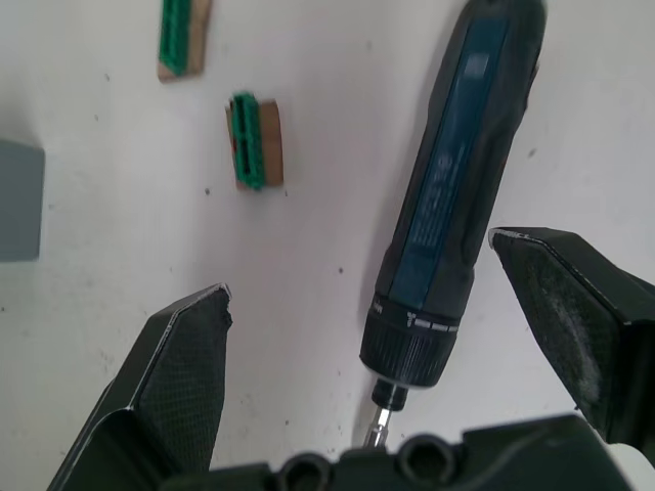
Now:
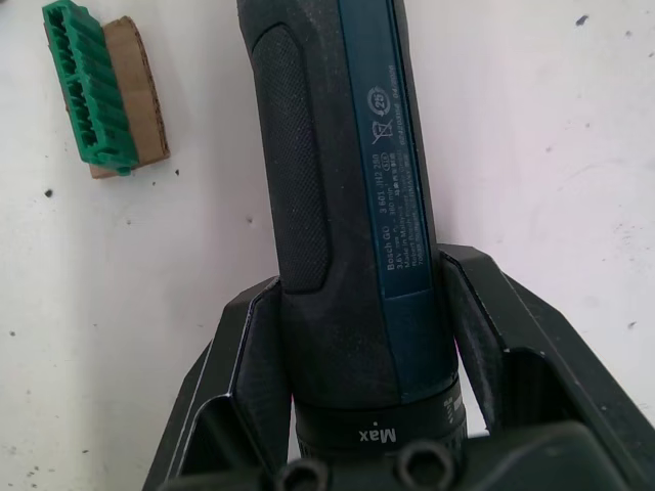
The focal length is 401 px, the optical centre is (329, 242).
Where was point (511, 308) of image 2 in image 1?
on the gripper
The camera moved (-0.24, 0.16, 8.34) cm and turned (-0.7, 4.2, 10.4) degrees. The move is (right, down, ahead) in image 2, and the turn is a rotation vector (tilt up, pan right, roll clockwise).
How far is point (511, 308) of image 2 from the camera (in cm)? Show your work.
Same point in image 1: it moves with the camera, so can't triangulate
Estimated depth ≈ 6.7 cm
